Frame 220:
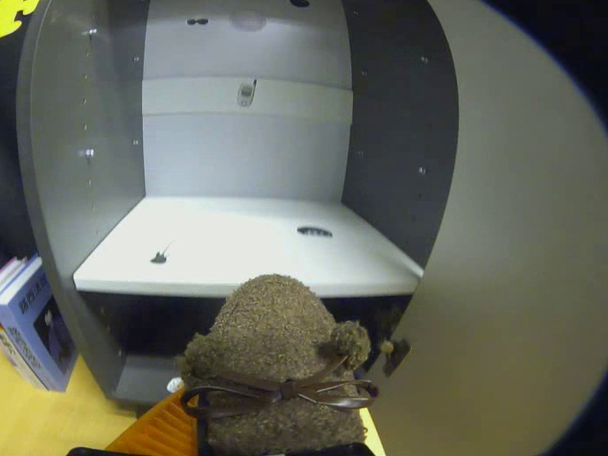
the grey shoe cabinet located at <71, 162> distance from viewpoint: 17 cm.
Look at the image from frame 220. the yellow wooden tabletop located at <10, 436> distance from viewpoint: 13 cm.
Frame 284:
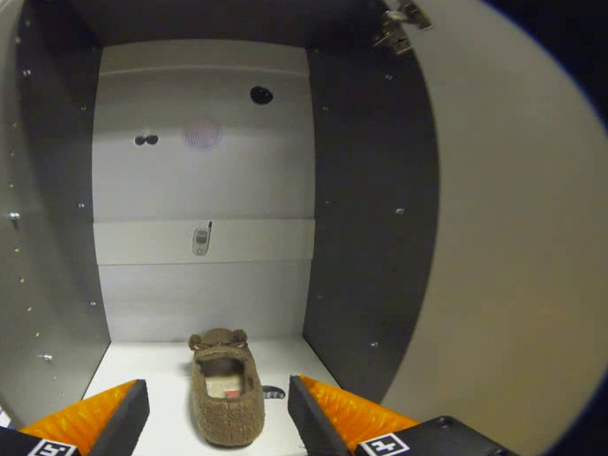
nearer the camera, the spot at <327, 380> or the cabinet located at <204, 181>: The spot at <327, 380>.
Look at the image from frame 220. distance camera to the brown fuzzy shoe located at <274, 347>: 12 cm.
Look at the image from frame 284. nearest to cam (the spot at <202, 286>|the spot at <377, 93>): The spot at <377, 93>.
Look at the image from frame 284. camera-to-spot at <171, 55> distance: 35 cm.
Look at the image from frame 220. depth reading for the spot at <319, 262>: 27 cm.
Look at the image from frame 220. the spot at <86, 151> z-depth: 20 cm.
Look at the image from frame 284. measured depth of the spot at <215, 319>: 42 cm.
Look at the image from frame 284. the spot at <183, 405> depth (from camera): 25 cm.
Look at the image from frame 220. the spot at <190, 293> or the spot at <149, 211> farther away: The spot at <149, 211>.
